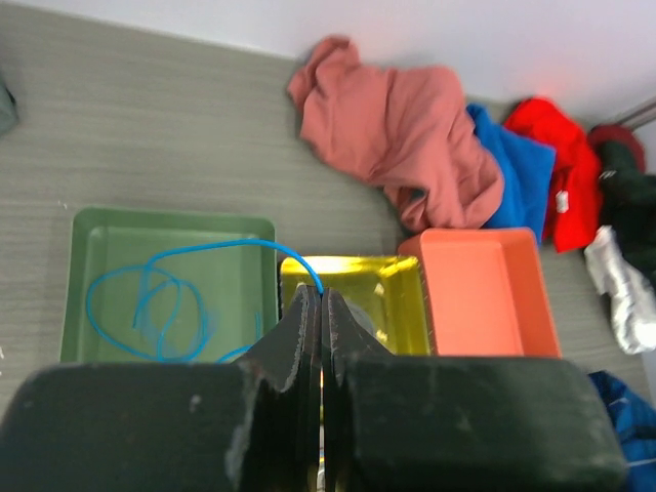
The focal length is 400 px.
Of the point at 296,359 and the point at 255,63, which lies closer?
the point at 296,359

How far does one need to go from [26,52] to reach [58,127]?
0.089 m

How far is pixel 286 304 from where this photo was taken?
1.477 ft

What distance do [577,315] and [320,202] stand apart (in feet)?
1.441

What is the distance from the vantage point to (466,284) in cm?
54.8

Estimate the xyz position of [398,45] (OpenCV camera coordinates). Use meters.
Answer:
(0.091, -0.267, 0.528)

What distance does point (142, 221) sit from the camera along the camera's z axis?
393 mm

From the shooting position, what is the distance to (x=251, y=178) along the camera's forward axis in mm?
476

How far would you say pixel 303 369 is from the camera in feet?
0.242

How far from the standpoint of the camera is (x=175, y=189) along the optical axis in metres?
0.441

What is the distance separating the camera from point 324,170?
1.688ft

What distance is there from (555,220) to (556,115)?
0.616 ft

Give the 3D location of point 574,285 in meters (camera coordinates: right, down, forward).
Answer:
(0.385, 0.059, 0.626)

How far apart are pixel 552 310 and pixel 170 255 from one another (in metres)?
0.538

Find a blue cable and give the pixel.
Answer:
(246,243)

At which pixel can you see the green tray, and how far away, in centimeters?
[174,217], 39.0 centimeters

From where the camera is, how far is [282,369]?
0.245 ft

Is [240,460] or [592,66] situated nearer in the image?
[240,460]

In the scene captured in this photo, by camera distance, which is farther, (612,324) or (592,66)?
(612,324)
